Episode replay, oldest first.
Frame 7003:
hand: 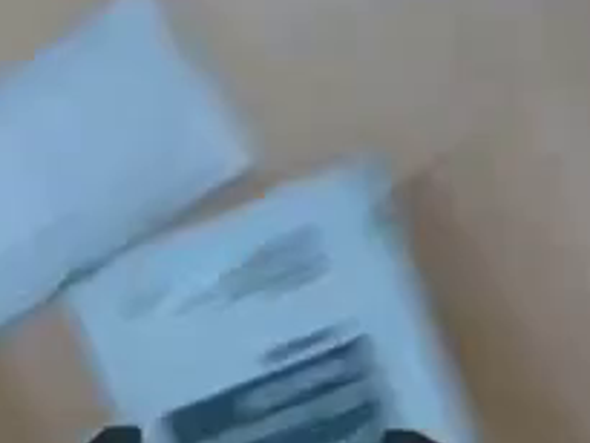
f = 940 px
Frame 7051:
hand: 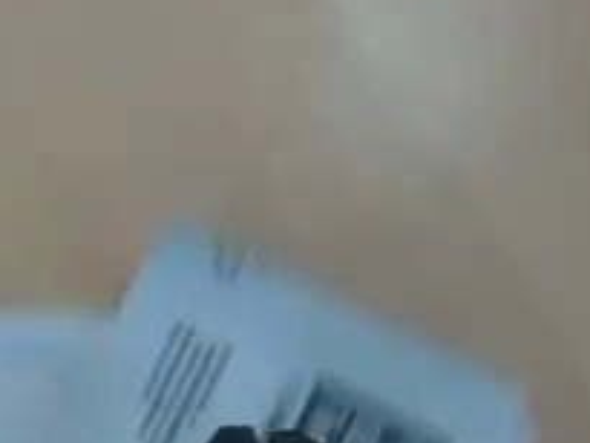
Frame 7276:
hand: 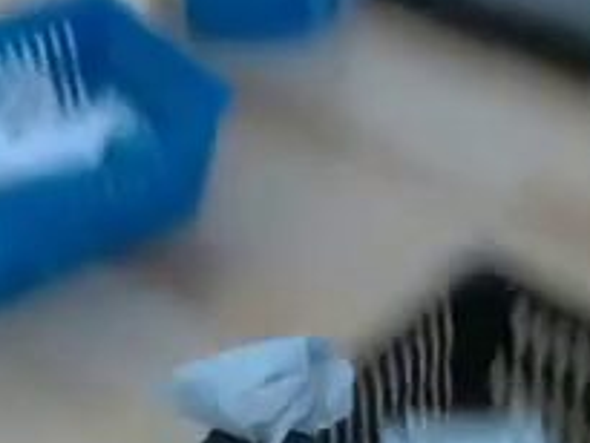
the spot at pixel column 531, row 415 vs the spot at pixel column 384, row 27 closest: spot at pixel column 531, row 415
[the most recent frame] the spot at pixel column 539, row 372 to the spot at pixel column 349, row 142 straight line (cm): 16.6
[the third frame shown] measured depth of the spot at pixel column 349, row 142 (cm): 41.4
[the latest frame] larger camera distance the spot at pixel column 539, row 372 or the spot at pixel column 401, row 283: spot at pixel column 401, row 283
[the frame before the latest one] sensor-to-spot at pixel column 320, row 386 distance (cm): 11.0
